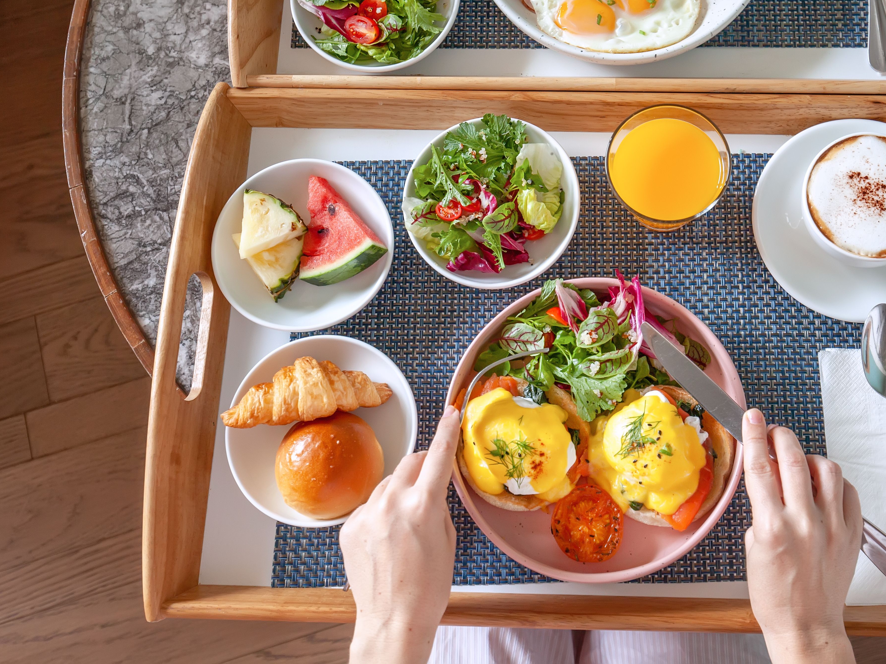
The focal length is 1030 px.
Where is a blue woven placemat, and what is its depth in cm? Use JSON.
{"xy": [596, 248], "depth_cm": 70.3}
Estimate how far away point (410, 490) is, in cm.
60.6
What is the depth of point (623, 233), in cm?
70.7
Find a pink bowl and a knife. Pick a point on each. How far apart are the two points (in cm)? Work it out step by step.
Pink bowl: pixel (638, 536), depth ≈ 64.3 cm
Knife: pixel (733, 423), depth ≈ 62.8 cm
Gap in the image plane ≈ 9.3 cm
Depth gap = 64.3 − 62.8 = 1.5 cm
Distance = √(gap in the image plane² + depth gap²) = √(9.3² + 1.5²) = 9.4 cm
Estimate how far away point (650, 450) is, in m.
0.601
